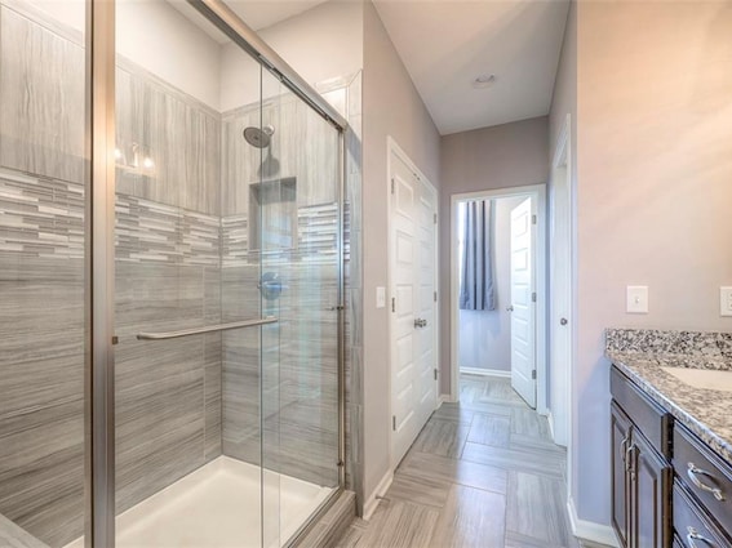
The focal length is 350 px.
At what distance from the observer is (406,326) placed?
253cm

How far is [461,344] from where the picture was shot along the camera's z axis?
482 centimetres

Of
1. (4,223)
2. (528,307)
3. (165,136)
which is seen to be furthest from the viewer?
(528,307)

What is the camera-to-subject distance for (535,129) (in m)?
3.31

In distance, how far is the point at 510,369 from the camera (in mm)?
4516

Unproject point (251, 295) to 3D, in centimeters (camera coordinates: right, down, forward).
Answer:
(-59, 11, 175)

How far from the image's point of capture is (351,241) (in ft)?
6.15

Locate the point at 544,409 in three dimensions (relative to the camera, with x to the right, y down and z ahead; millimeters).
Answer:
(1600, 1227, 3240)

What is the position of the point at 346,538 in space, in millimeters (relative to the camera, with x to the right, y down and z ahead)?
(-98, 1282, 1688)

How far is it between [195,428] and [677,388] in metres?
2.16

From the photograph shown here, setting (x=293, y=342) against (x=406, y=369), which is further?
(x=406, y=369)

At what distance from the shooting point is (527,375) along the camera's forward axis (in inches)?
139

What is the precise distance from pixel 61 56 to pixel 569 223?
8.13 feet

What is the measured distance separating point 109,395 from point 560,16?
2.80m

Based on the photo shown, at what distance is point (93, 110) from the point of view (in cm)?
84

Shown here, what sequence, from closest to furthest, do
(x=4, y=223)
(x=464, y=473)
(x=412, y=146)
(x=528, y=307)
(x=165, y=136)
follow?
(x=4, y=223) → (x=165, y=136) → (x=464, y=473) → (x=412, y=146) → (x=528, y=307)

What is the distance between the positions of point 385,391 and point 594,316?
1.18 metres

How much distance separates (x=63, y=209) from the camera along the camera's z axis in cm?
140

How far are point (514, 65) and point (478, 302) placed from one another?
286 centimetres

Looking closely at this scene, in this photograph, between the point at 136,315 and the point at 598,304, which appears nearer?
the point at 136,315

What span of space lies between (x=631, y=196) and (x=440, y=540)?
183cm

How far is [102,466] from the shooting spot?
2.81 ft

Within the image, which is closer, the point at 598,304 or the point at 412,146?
the point at 598,304
